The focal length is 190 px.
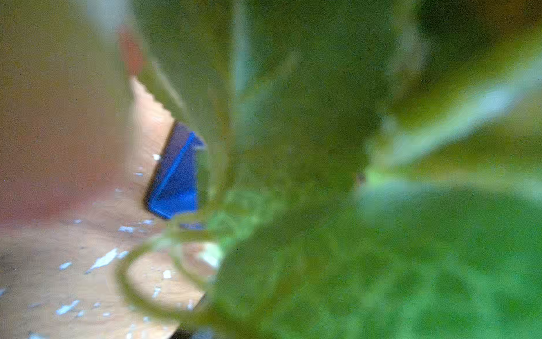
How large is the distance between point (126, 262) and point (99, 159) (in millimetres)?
66

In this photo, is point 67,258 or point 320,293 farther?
point 67,258

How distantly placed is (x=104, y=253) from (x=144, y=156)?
0.234 feet

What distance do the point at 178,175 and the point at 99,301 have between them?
86 millimetres

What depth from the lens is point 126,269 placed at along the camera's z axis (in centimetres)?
13.0

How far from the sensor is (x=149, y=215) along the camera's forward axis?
154 millimetres

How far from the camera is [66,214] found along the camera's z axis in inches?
4.36

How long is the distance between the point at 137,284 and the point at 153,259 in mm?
18

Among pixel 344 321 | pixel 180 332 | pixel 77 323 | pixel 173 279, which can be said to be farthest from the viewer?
pixel 173 279

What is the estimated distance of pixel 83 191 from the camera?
4.73 inches

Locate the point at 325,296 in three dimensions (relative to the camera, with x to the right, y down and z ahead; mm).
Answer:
(11, 24, 39)

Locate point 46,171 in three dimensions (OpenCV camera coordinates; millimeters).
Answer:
(-120, 1, 108)

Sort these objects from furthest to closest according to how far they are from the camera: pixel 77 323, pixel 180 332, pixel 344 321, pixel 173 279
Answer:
pixel 173 279 > pixel 77 323 > pixel 180 332 > pixel 344 321

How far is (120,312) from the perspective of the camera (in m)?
0.121

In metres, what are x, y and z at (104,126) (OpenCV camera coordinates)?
(-0.117, -0.028, 0.142)

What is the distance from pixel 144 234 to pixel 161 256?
2.2 cm

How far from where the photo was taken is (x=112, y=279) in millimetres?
122

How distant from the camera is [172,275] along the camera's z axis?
0.525 ft

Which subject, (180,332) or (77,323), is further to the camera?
(77,323)

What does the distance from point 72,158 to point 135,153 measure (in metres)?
0.040

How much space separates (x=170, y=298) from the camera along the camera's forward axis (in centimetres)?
15.3

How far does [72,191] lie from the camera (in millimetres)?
116

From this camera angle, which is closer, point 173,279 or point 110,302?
point 110,302
